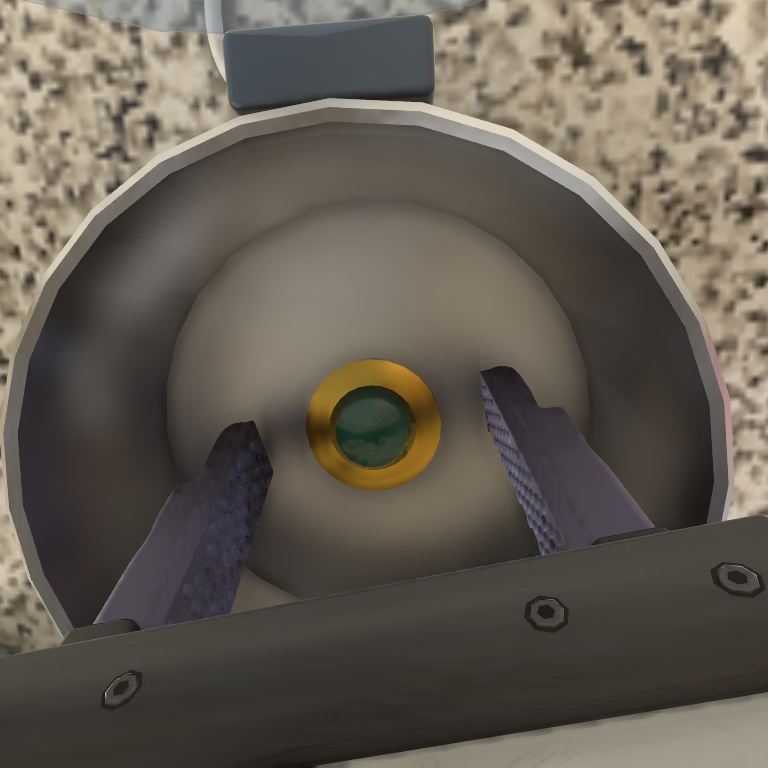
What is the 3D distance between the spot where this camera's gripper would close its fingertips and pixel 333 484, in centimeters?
3.2

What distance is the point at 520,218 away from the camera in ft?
0.405

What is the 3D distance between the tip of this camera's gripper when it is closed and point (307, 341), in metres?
0.035

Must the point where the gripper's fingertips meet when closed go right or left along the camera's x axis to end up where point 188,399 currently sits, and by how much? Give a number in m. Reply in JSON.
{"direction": "left", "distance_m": 0.062}

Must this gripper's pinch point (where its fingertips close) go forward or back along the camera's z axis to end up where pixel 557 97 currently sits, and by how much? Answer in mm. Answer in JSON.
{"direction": "forward", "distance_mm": 34}

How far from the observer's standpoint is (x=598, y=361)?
5.77 inches

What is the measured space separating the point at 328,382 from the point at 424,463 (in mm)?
41

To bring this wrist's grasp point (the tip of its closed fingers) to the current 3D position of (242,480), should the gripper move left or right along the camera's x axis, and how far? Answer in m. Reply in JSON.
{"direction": "left", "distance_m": 0.034}

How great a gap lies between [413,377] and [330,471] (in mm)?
42

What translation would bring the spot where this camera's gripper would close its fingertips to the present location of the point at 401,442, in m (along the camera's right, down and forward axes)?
(0.009, 0.006, 0.000)

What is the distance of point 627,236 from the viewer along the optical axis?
0.094m

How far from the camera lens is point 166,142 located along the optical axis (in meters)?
0.195

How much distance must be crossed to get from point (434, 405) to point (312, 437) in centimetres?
4.1

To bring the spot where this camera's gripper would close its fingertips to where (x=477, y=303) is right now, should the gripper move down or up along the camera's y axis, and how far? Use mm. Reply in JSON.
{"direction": "up", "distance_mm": 38}

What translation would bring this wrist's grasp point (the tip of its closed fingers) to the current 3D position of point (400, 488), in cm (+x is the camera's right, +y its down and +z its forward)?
(0.9, 2.4, 1.7)

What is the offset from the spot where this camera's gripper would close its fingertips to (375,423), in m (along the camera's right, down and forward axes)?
(0.001, 0.000, -0.003)

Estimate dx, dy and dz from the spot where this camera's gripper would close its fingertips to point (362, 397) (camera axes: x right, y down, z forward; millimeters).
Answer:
(-3, -8, -1)

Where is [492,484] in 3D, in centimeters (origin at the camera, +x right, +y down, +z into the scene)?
(3.7, 3.4, 16.7)

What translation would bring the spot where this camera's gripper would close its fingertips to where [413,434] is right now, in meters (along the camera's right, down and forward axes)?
(0.013, 0.004, 0.004)

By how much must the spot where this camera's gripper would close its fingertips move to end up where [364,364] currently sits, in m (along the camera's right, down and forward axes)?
(-0.003, -0.018, 0.004)
